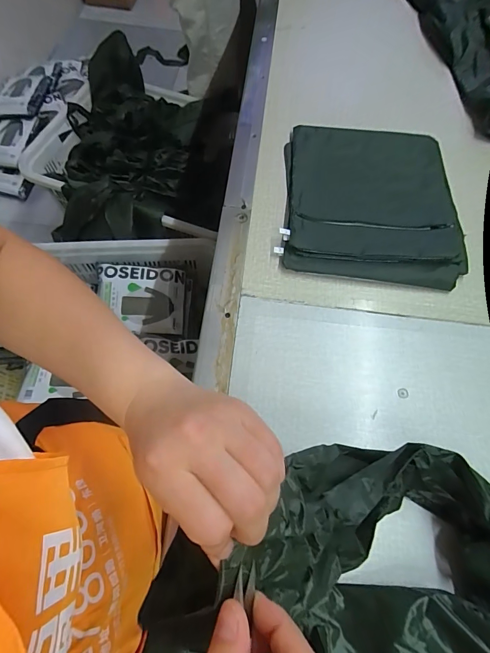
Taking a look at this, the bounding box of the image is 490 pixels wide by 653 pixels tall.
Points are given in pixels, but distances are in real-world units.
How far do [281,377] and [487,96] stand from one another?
0.701 meters

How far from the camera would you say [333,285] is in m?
0.544

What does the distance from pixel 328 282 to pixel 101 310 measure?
14.55 inches

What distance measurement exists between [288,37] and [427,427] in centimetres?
88.1

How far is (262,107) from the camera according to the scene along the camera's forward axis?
2.381 feet

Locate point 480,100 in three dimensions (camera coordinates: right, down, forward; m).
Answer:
(0.465, -0.446, 0.693)

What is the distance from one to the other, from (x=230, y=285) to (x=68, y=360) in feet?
1.032

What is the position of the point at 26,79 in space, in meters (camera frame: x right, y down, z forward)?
(-0.987, -1.113, 1.585)

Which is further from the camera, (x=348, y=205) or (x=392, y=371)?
(x=348, y=205)

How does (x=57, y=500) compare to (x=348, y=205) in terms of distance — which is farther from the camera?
(x=348, y=205)

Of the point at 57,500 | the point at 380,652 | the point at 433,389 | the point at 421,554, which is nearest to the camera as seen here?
the point at 57,500

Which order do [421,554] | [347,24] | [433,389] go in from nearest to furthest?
[421,554] → [433,389] → [347,24]

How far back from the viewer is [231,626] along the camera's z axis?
0.547 feet

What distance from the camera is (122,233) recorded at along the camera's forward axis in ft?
3.667

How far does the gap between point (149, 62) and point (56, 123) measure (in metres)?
1.047

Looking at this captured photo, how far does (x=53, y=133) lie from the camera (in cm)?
130.7

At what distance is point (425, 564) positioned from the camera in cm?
39.7

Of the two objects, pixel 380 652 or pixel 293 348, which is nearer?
pixel 380 652

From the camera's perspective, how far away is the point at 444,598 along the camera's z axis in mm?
353

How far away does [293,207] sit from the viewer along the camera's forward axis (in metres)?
0.581

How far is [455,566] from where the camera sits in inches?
15.57

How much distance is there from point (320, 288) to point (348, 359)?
118 millimetres

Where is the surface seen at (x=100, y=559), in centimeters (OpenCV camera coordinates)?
(-11.7, 18.8, 28.4)
